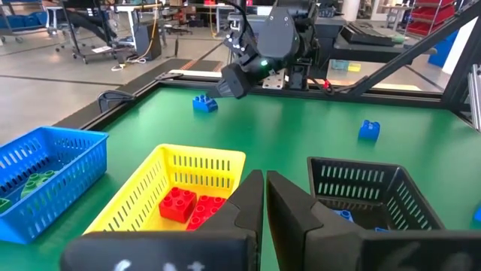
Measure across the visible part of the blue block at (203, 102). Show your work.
Real size ~ 5.7 cm
Opposite edges: (192, 100), (217, 106)
Apparent size = sqrt((217 - 192)**2 + (106 - 100)**2) = 26 px
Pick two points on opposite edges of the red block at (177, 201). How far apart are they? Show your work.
Real size ~ 3.5 cm
Opposite edges: (173, 219), (181, 189)
Apparent size = sqrt((181 - 173)**2 + (219 - 189)**2) = 31 px
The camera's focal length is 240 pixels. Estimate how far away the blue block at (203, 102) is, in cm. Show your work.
Depth = focal length * real size / apparent size = 240 * 5.7 / 26 = 52.6 cm
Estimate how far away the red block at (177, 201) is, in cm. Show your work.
Depth = focal length * real size / apparent size = 240 * 3.5 / 31 = 27.1 cm
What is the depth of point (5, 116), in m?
2.274
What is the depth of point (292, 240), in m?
0.067
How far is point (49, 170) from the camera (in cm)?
32.0
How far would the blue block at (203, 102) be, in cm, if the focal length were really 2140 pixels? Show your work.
Depth = focal length * real size / apparent size = 2140 * 5.7 / 26 = 469.2 cm
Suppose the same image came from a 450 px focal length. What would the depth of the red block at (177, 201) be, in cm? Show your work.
Depth = focal length * real size / apparent size = 450 * 3.5 / 31 = 50.8 cm
